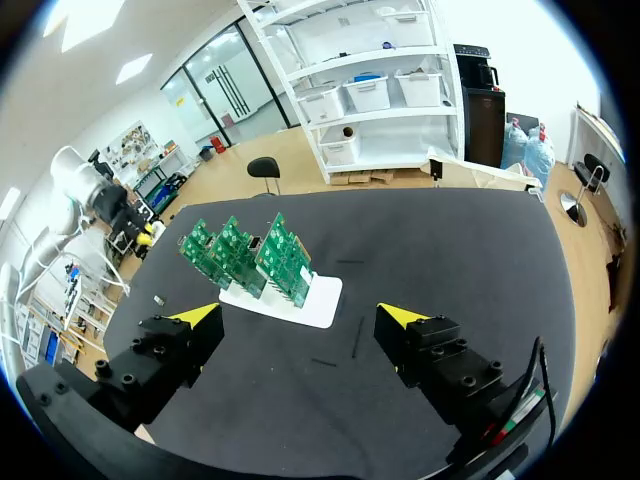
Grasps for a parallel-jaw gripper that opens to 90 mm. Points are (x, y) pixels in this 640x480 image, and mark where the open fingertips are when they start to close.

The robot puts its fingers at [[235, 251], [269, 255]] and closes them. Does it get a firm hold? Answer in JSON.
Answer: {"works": false, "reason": "finger_hits_object"}

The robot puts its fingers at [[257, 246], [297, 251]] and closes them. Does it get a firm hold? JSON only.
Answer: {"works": true}

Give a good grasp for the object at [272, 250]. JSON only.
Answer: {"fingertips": [[246, 266], [303, 242]]}

